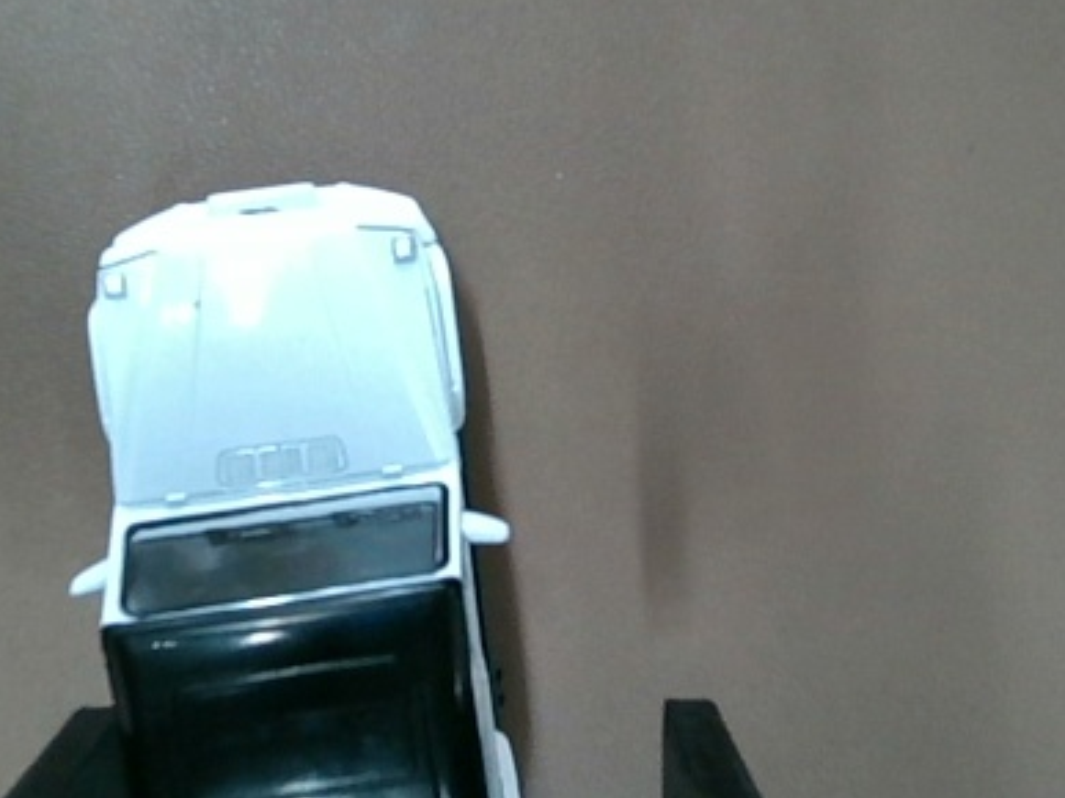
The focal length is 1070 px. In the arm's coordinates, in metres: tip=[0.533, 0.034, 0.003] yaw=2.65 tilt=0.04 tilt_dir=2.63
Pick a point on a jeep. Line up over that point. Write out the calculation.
Jeep: pixel (282, 381)
Spot straight below the gripper: (401, 739)
Gap right in the image ≈ -0.014 m
Gap up in the image ≈ 0.058 m
Image right, in the arm's axes = (cos(yaw), sin(yaw)) = (cos(2.65), sin(2.65)) = (-0.882, 0.472)
Image up, in the arm's axes = (-sin(yaw), cos(yaw)) = (-0.472, -0.882)
Move = gap right × image right + gap up × image up = -0.014 × (-0.882, 0.472) + 0.058 × (-0.472, -0.882) = (-0.015, -0.058) m
Target = tip + move = (0.533, 0.034) + (-0.015, -0.058) = (0.518, -0.024) m
Length of the move = √((-0.015)² + (-0.058)²) = 0.060 m
Lined up before the move (within 0.02 m)? 0.060 ≥ 0.02, so no
